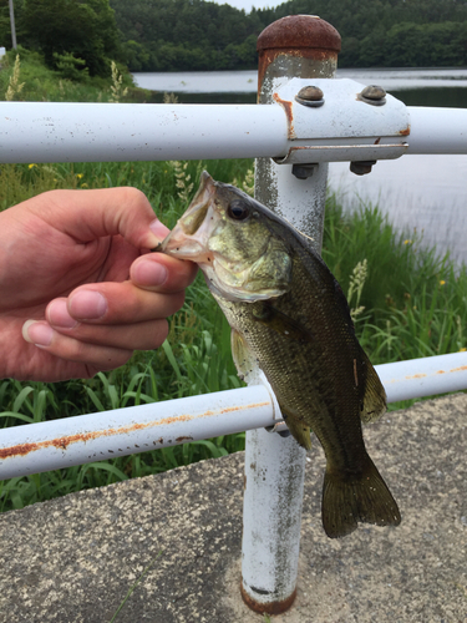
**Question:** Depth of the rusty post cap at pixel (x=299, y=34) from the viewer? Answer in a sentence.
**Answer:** The rusty post cap at pixel (x=299, y=34) has a depth from the camera of 86.5 centimeters.

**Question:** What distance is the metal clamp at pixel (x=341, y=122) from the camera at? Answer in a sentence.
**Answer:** Relative to the camera, the metal clamp at pixel (x=341, y=122) sits at a depth of 75.3 centimeters.

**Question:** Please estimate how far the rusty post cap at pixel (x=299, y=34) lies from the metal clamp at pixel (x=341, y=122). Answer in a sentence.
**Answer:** In the real scene, the rusty post cap at pixel (x=299, y=34) and the metal clamp at pixel (x=341, y=122) are separated by 17.0 centimeters, point to point.

